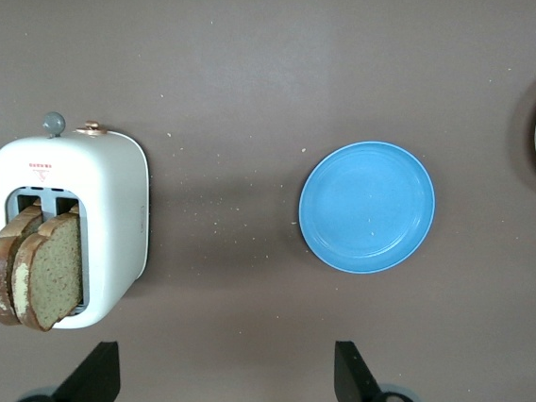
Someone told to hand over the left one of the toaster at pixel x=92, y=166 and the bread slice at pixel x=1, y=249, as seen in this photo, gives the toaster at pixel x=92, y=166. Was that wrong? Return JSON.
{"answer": "yes"}
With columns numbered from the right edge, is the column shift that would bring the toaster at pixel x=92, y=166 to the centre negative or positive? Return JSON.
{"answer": "negative"}
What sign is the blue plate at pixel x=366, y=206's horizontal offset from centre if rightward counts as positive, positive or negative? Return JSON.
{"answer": "positive"}
